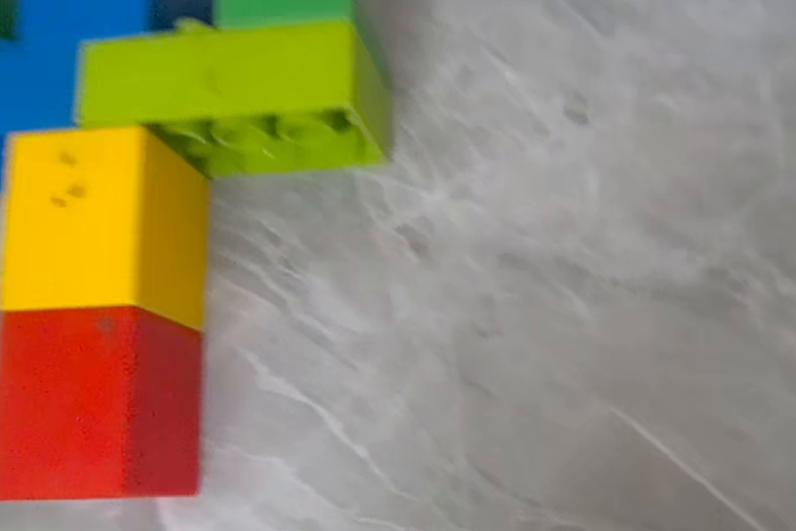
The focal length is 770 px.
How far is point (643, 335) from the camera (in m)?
0.183
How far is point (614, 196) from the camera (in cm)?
18.9
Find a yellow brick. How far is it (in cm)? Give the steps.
Location: (106, 203)
Edge pixels: (101, 306), (111, 128)
Apparent span = √((111 − 101)² + (306 − 128)²) = 178 px
Physical span ≈ 3.8 cm
Depth = focal length × physical span ÷ apparent span = 770 × 3.8 ÷ 178 = 16.4 cm
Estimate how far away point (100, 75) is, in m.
0.174
